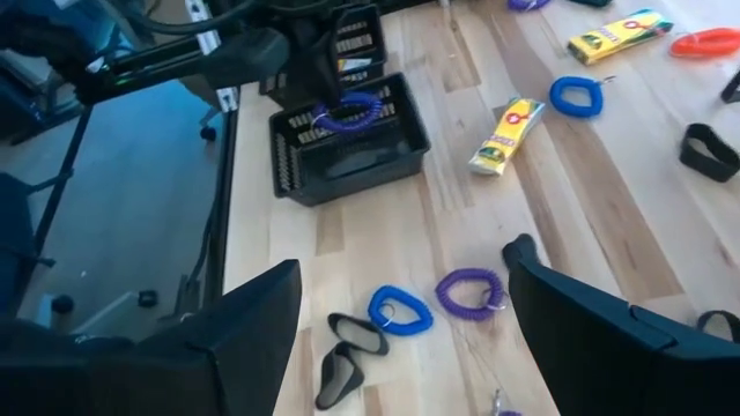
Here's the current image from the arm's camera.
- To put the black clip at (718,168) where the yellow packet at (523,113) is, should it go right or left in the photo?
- left
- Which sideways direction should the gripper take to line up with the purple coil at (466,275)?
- right
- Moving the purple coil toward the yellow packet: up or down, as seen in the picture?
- up
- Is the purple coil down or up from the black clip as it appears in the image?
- down
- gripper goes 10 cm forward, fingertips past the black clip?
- no
